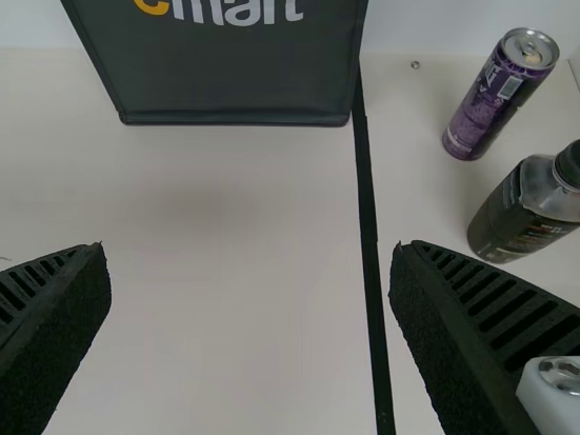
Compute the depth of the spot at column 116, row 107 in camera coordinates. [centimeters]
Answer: Approximately 49.8 cm
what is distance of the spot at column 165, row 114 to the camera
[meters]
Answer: Approximately 0.512 m
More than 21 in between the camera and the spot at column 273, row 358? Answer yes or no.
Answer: No
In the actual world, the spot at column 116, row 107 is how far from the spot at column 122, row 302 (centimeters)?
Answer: Approximately 23.6 cm
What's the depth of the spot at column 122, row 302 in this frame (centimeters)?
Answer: Approximately 42.7 cm
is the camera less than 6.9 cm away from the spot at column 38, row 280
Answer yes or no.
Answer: No
